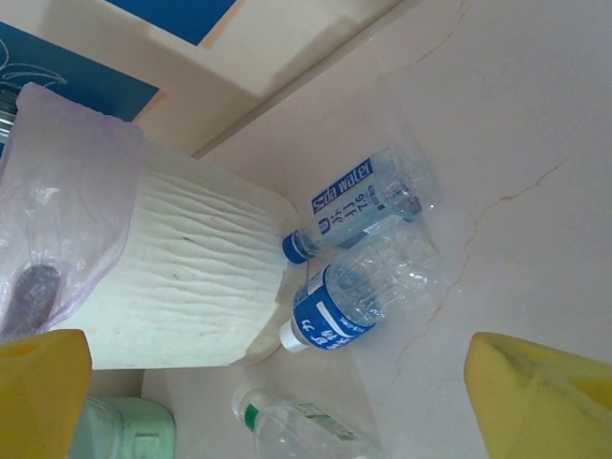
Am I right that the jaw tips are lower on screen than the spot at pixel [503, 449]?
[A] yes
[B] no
B
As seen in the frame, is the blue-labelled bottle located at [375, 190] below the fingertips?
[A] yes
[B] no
B
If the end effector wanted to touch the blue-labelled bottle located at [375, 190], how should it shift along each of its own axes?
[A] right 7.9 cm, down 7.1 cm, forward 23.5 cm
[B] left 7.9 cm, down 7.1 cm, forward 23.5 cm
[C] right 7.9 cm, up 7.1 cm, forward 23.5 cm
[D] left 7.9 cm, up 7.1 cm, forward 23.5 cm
A
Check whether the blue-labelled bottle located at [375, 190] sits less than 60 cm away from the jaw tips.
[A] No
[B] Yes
B
